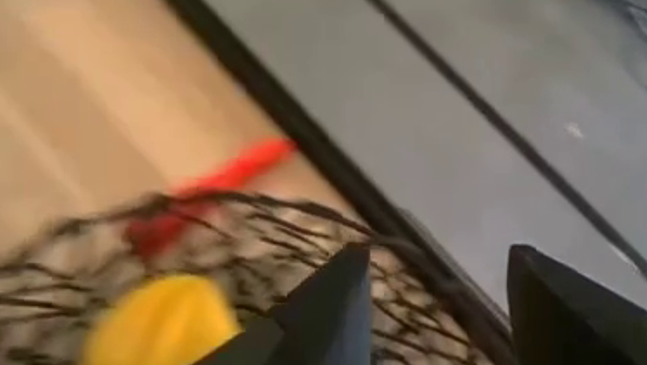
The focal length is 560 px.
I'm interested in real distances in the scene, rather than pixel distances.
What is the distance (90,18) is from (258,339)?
0.450m

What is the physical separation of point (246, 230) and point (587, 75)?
2086mm

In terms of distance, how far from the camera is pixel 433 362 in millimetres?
391

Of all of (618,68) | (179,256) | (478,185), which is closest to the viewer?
(179,256)

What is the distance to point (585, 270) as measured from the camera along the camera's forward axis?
1610 millimetres

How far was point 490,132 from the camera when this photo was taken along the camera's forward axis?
1769 millimetres

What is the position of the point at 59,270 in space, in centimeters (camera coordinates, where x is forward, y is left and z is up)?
(35.3, 15.7, -5.3)

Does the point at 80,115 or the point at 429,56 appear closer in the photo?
the point at 80,115

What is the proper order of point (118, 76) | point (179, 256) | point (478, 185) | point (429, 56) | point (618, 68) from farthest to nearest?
point (618, 68), point (429, 56), point (478, 185), point (118, 76), point (179, 256)

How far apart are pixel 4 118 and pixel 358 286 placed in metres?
0.376

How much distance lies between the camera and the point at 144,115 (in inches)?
16.90

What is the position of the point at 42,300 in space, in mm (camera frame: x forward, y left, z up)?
(341, 162, -68)

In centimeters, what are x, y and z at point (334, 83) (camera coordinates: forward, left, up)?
(163.8, -3.7, 28.6)

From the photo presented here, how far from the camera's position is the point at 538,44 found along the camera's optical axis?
211.2 cm

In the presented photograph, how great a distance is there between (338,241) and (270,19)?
1.370m

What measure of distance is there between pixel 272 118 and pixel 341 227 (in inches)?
4.21

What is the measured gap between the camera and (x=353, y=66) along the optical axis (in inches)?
66.83

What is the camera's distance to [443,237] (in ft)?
4.879

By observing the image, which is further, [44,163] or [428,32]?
[428,32]

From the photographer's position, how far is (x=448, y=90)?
1.795 m

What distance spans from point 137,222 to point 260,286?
0.089m

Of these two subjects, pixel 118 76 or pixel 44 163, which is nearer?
pixel 44 163

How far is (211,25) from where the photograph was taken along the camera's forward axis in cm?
48.3
